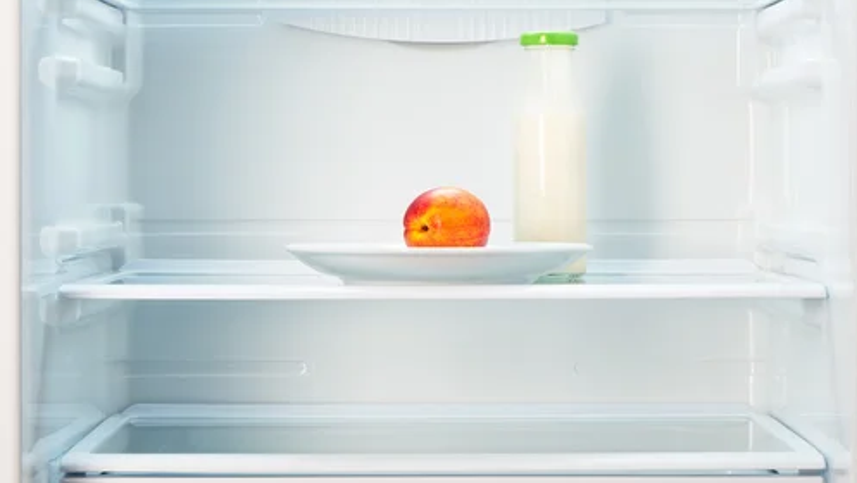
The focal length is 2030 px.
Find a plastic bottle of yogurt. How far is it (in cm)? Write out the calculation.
Location: (550, 149)
Endpoints: (549, 33), (554, 276)
Size in the image = √((554 − 549)² + (276 − 33)²) = 243 px
Actual size ≈ 21.0 cm
Depth = focal length × actual size / size in the image = 2030 × 21.0 / 243 = 175.4 cm
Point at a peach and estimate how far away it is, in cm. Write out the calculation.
Location: (447, 219)
Endpoints: (402, 219), (490, 219)
Size in the image = 490 − 402 = 88 px
Actual size ≈ 7.4 cm
Depth = focal length × actual size / size in the image = 2030 × 7.4 / 88 = 170.7 cm
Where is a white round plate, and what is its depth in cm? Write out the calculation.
Location: (440, 261)
Endpoints: (288, 250), (588, 250)
Size in the image = 588 − 288 = 300 px
Actual size ≈ 23.9 cm
Depth = focal length × actual size / size in the image = 2030 × 23.9 / 300 = 161.7 cm
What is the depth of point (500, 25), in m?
1.875
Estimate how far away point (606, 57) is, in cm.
189.6
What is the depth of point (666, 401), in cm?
188.7
